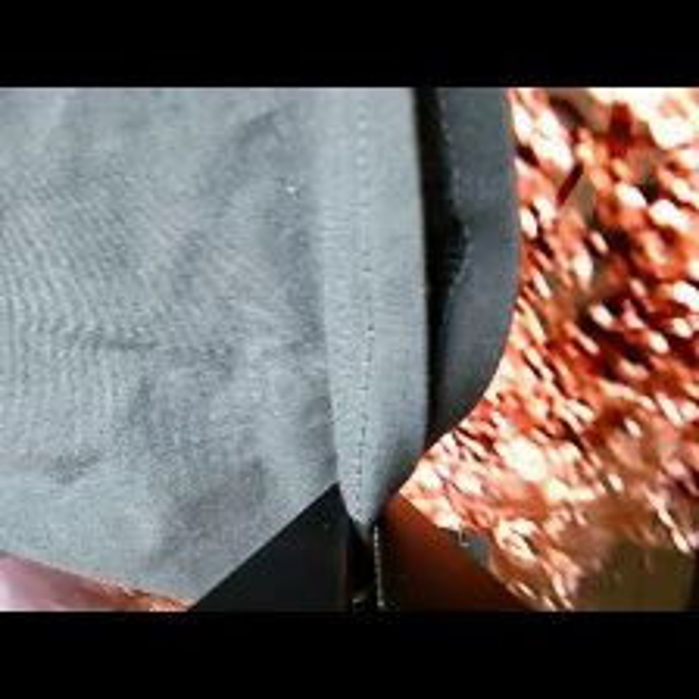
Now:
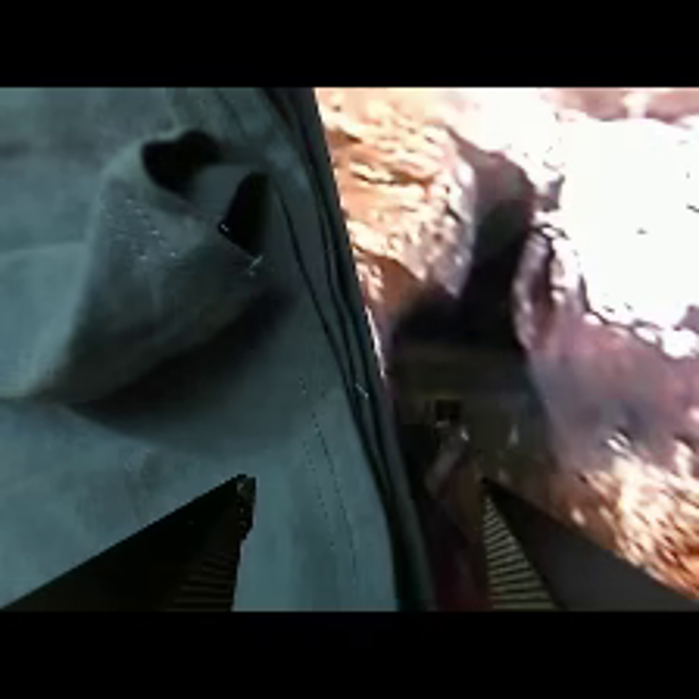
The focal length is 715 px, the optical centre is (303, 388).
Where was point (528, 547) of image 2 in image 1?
on the gripper
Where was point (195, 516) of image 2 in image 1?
on the gripper
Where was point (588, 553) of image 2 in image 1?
on the gripper
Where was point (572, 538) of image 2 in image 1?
on the gripper
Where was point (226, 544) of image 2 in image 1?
on the gripper
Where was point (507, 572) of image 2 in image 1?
on the gripper
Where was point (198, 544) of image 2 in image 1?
on the gripper
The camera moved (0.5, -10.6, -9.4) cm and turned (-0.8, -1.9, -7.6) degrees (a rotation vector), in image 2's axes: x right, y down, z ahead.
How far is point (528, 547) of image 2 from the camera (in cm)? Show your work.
Same point in image 1: it moves with the camera, so can't triangulate
Depth ≈ 13.0 cm
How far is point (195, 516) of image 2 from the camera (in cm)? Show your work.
Same point in image 1: it moves with the camera, so can't triangulate
Depth ≈ 13.9 cm
